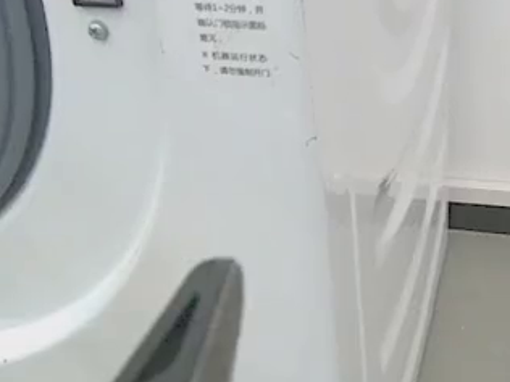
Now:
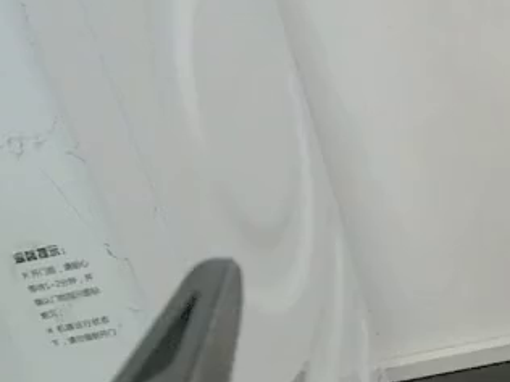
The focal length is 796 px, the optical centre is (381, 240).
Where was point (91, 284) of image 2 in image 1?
[259, 17]
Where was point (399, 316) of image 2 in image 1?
[475, 138]
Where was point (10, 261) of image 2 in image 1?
out of view
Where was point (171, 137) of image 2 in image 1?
out of view
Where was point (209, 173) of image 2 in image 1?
out of view
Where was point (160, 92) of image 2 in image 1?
out of view
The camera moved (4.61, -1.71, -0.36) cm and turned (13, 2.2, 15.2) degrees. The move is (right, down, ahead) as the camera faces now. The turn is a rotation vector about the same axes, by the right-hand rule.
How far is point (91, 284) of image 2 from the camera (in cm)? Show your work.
Match in image 1: (259, 17)
Lens distortion: small
With the camera's turn undone = (259, 17) rotated by (-13, -2.2, -15.2) degrees = (203, 242)
Shift in x = 203 - 91 = 112 px
Pixels from centre = 203 - 381 = -178 px
Depth = (focal length * move right - pixels from centre * move ahead) / shift = (796 * 4.61 - (-178) * (-0.36)) / 112 = (3669.56 - 64.08) / 112 = 3605.48 / 112 = 32.2 cm
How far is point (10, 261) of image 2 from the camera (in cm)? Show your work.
Match in image 1: out of view, so can't triangulate
Depth by eye ~ 32.0 cm
